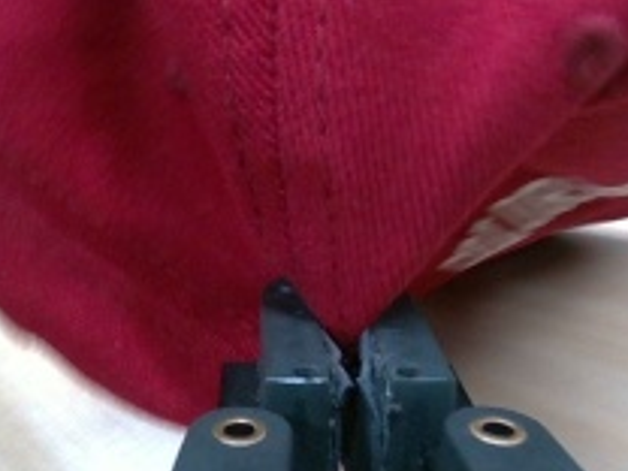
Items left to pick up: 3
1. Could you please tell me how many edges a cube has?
A cube has 12 edges.
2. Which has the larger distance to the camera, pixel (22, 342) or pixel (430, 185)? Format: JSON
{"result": "pixel (22, 342)"}
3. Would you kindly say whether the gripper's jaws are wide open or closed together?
Closed together
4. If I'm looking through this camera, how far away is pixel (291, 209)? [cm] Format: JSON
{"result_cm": 9.3}
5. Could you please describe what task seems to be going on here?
The gripper seems to be grasping a red fabric cap, perhaps to move it.
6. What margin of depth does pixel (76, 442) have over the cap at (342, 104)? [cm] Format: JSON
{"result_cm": 15.6}
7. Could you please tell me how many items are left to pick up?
There are 3 items left to pick up.
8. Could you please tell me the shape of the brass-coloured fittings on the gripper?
Round, like rings
